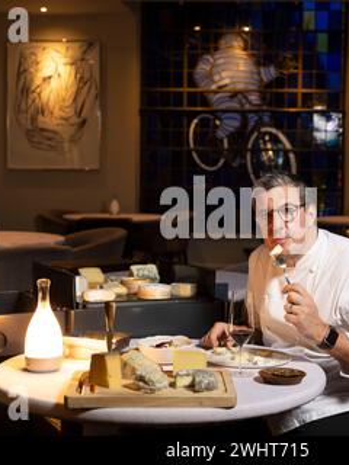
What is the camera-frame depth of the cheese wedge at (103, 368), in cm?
206.6
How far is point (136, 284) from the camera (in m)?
3.057
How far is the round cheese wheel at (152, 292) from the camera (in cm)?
293.2
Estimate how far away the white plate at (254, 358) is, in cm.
244.7
